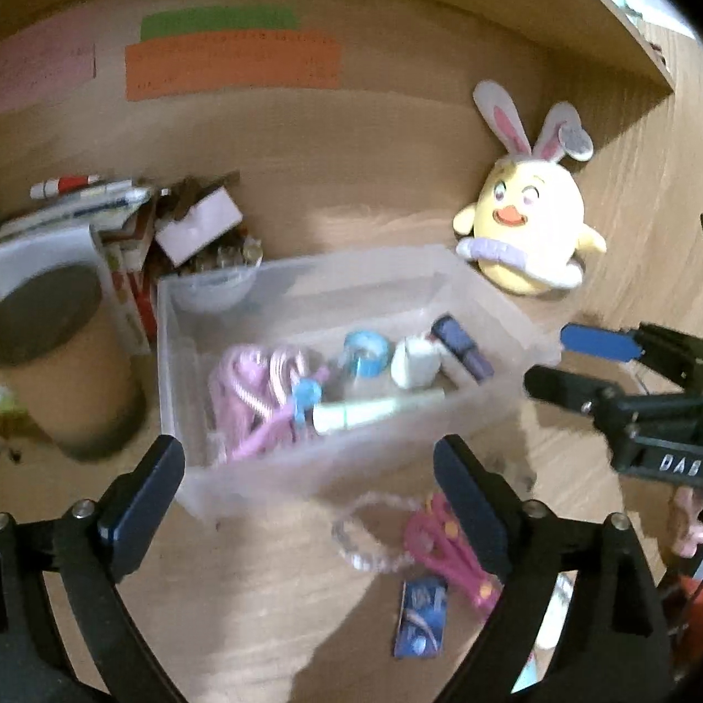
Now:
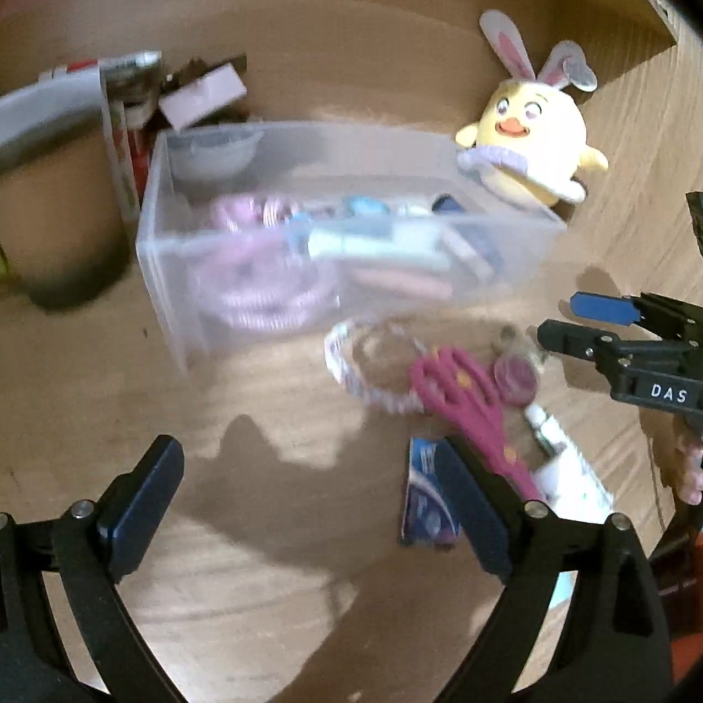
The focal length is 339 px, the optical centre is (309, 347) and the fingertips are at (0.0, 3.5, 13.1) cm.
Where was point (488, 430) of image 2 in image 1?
[468, 575]
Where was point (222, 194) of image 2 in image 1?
[229, 342]
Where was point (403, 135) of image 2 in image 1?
[400, 253]
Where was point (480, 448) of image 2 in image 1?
[459, 591]
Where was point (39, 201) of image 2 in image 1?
[57, 386]
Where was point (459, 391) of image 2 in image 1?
[446, 542]
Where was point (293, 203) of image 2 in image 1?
[298, 354]
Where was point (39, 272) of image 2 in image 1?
[66, 434]
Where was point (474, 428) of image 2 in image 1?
[456, 577]
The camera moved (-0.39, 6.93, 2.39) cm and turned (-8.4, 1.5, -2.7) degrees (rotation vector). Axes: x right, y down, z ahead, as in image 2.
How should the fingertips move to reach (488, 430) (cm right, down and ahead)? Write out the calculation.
Same point in image 1: (468, 575)
Lens distortion: too large to triangulate
Depth ≈ 13.6 cm
Right of the camera ≈ 8.2 cm
Down from the camera ≈ 3.8 cm
Offset = (right, down, depth) − fingertips = (8.2, 3.8, 13.6) − (0.0, 3.5, 13.1) = (8.2, 0.3, 0.5) cm
Would closing now pinch that exact spot? no
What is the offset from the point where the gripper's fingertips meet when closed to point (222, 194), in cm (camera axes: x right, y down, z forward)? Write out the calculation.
Same point in image 1: (229, 342)
Lens distortion: too large to triangulate
Depth ≈ 25.3 cm
Right of the camera ≈ -7.1 cm
Down from the camera ≈ -12.6 cm
Offset = (right, down, depth) − fingertips = (-7.1, -12.6, 25.3) − (0.0, 3.5, 13.1) = (-7.1, -16.1, 12.2) cm
Would closing now pinch that exact spot? no
